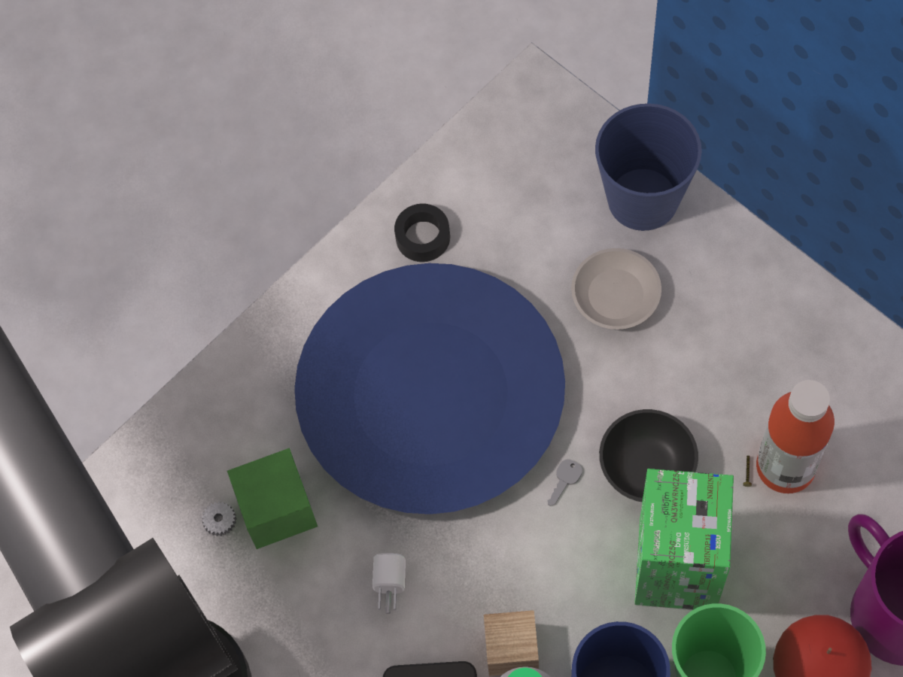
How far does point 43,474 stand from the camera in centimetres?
106.1

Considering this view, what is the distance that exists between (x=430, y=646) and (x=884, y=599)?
0.373 meters

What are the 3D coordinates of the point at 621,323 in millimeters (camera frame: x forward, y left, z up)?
(1608, -149, 13)

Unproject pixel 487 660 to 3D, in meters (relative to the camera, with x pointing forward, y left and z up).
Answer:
(1.504, -0.029, -0.262)

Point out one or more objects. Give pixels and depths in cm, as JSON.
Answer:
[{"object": "plate", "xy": [430, 388], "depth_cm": 159.8}, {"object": "cube", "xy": [272, 499], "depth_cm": 151.0}]

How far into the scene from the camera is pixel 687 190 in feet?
5.473

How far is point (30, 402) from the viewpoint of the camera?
1.097m

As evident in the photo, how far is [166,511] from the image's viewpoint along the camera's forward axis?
1568mm

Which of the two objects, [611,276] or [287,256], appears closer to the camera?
[611,276]

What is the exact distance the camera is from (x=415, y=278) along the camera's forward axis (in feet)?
5.330

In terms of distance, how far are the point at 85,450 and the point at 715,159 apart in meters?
0.967

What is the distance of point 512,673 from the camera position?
1.334m

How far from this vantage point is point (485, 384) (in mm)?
1597

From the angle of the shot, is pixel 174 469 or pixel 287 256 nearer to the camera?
pixel 174 469

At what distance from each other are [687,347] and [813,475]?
0.161m

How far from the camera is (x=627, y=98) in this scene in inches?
106.44

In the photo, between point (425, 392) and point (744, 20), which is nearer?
point (425, 392)

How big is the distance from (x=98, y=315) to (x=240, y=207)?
10.10 inches
